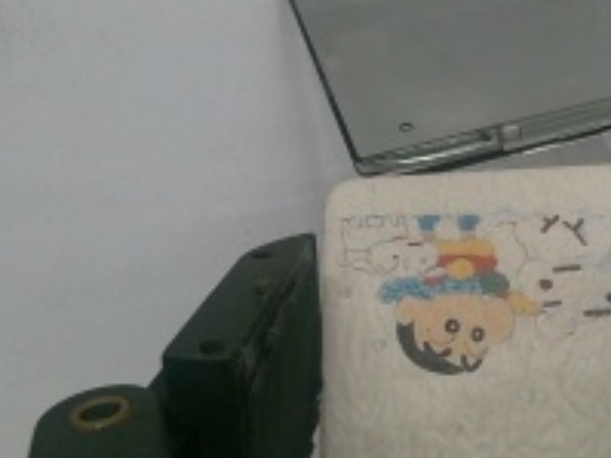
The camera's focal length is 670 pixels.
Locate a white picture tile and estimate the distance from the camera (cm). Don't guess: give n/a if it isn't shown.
x=514, y=351, 8.4 centimeters
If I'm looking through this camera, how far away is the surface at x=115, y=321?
18.0 centimeters
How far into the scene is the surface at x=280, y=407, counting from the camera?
7.5 centimeters
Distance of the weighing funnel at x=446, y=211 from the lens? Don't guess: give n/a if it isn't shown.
n/a
